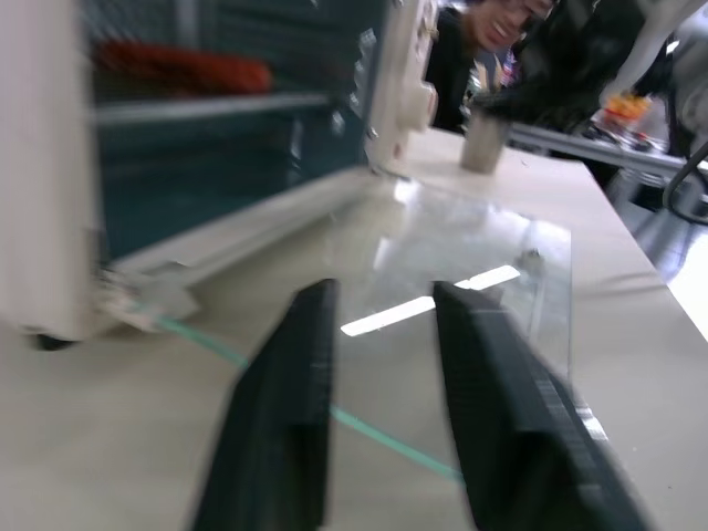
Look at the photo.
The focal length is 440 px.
How far is the spot at (637, 283) from me, looking through this camera?
A: 12.8 inches
B: 23.3 inches
A
From the camera's viewpoint, is the spot at (677, 62) closer in than the spot at (454, 422)?
A: No
B: Yes
A
What's the camera depth reading for the spot at (548, 225)?
A: 23.1 inches
B: 15.7 inches
C: 34.0 inches
D: 10.7 inches
B
Let me know the depth of the spot at (261, 71).
A: 3.2 inches
B: 12.6 inches
C: 6.3 inches
B
Estimate the camera's range to the spot at (678, 293).
A: 6.0 inches
B: 18.7 inches
C: 8.8 inches
D: 12.9 inches
D
From this vantage point, how far off is the spot at (210, 227)?
A: 16.4 inches
B: 1.9 inches
C: 8.0 inches
D: 3.9 inches
C
